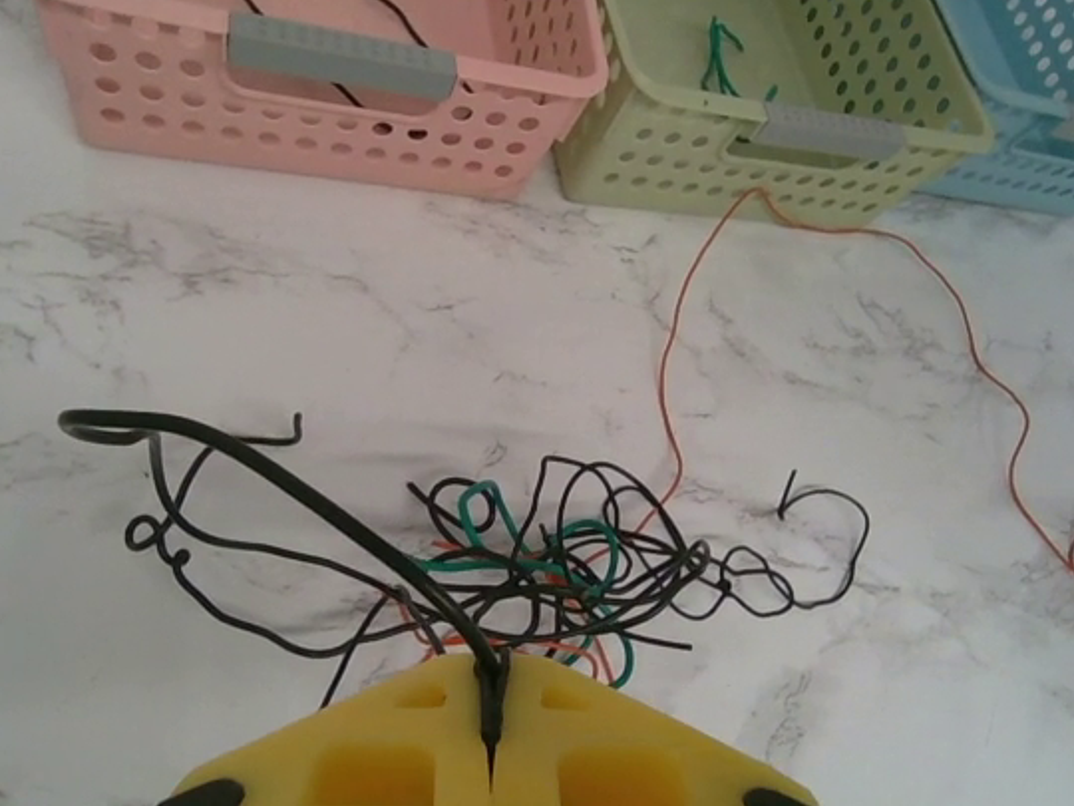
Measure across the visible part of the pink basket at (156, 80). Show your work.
Real size ≈ 20.0 cm
Edges: (68, 91), (599, 91)
Size in pixels = 599 - 68 = 531 px
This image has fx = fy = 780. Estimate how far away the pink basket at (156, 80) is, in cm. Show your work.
Depth = focal length × real size / size in pixels = 780 × 20.0 / 531 = 29.4 cm
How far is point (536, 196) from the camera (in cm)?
38.2
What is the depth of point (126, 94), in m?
0.286
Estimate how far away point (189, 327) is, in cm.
30.2
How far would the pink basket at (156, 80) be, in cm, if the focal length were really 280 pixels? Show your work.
Depth = focal length × real size / size in pixels = 280 × 20.0 / 531 = 10.5 cm
